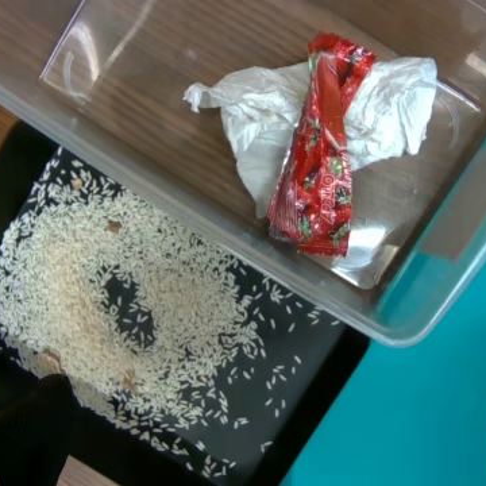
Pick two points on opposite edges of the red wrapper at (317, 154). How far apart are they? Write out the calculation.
Real size ~ 13.3 cm
Endpoints: (304, 251), (335, 35)
Size in the image = sqrt((335 - 304)**2 + (251 - 35)**2) = 218 px
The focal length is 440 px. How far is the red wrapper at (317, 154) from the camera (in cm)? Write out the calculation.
Distance = focal length * real size / size in the image = 440 * 13.3 / 218 = 26.8 cm
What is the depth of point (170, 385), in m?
0.323
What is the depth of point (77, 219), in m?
0.316
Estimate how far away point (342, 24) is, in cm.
31.4
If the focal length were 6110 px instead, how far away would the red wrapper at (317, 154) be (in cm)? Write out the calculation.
Distance = focal length * real size / size in the image = 6110 * 13.3 / 218 = 372.8 cm
